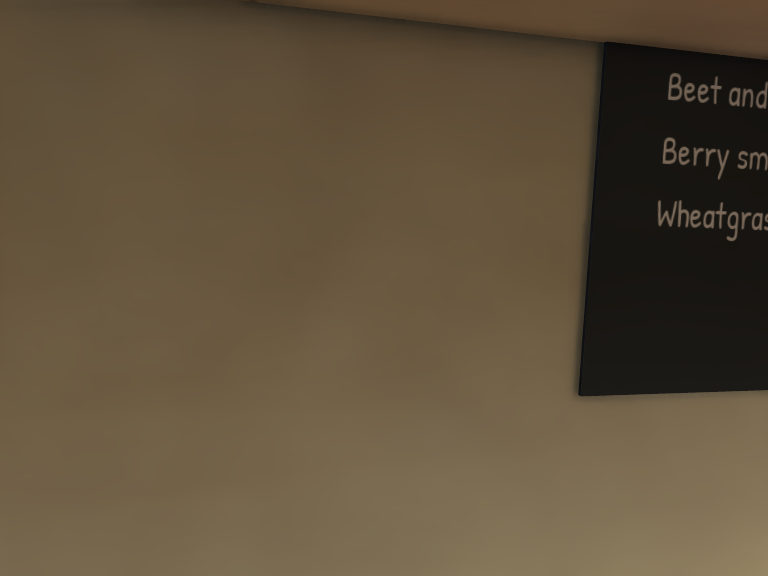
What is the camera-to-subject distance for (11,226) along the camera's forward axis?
608 millimetres

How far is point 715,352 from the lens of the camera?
2.642 feet

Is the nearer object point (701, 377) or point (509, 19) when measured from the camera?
point (509, 19)

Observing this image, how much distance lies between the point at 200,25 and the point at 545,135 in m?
0.385

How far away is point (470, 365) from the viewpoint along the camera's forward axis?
0.737m

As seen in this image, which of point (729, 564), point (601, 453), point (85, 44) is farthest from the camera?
point (729, 564)

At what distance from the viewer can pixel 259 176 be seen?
65.7 cm

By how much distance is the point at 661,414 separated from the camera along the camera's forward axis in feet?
2.648

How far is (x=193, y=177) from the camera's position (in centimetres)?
64.2

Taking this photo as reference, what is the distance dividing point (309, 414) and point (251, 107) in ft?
1.077

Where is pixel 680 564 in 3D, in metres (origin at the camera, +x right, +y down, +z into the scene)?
(0.389, 0.363, 0.842)

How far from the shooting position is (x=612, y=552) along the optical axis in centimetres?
81.4

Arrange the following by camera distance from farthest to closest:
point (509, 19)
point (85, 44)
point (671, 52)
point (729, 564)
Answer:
point (729, 564) → point (671, 52) → point (509, 19) → point (85, 44)

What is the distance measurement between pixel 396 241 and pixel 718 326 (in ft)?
1.407

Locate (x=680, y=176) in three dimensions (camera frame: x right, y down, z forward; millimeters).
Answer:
(353, -133, 764)

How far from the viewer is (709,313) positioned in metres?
0.796

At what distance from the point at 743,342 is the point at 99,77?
0.801m

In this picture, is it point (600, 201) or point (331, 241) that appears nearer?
point (331, 241)

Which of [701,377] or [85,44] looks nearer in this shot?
[85,44]

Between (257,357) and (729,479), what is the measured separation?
637 mm

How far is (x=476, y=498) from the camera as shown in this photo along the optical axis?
759 millimetres

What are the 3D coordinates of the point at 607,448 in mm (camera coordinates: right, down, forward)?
(277, 199, 794)

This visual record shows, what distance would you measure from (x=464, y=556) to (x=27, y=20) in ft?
2.391
